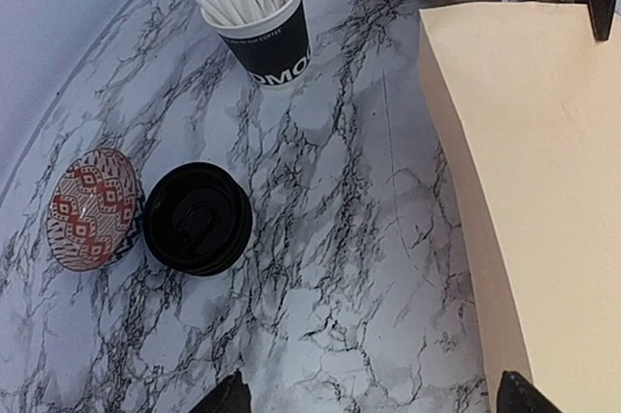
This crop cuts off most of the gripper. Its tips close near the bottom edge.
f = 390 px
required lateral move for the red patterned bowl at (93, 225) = left
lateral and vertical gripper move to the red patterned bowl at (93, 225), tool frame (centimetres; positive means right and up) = [-28.0, -8.1]
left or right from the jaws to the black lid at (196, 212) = left
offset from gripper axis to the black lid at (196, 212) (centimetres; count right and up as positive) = [-14.6, -5.7]
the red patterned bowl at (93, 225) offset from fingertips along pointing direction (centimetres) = 22.3
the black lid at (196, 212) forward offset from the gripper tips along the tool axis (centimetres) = 21.1
